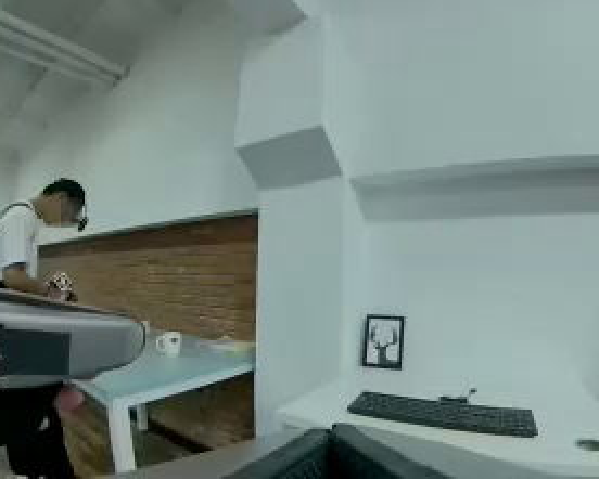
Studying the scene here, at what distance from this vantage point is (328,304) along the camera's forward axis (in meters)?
1.151

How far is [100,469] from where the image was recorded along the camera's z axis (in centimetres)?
145.2

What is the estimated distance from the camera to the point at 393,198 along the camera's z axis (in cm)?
126.6

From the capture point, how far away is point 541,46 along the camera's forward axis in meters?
0.867

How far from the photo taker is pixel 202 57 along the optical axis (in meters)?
1.941

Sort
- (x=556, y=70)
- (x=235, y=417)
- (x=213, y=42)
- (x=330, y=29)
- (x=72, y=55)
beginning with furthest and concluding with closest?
1. (x=72, y=55)
2. (x=213, y=42)
3. (x=235, y=417)
4. (x=330, y=29)
5. (x=556, y=70)

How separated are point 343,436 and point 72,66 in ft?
11.285

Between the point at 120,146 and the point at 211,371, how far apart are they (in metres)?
1.968

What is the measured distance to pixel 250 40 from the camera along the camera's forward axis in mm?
1368

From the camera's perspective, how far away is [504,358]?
95.1cm

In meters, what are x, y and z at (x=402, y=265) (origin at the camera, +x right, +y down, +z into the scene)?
(0.394, 0.098, 1.208)

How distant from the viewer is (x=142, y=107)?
2.254m

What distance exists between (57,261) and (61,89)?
193.0cm

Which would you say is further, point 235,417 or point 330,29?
point 235,417

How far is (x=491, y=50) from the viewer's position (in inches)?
37.94

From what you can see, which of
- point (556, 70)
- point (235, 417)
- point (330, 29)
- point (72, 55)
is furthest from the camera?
point (72, 55)

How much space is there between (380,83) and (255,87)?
1.656 ft

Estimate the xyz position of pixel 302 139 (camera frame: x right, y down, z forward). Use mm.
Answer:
(8, -359, 1160)

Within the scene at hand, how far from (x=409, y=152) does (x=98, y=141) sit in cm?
264.7

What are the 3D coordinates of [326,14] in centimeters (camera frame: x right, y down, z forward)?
(8.9, -90.2, 117.5)

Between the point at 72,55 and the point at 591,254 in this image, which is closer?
the point at 591,254

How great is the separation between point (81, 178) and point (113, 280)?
1.057m
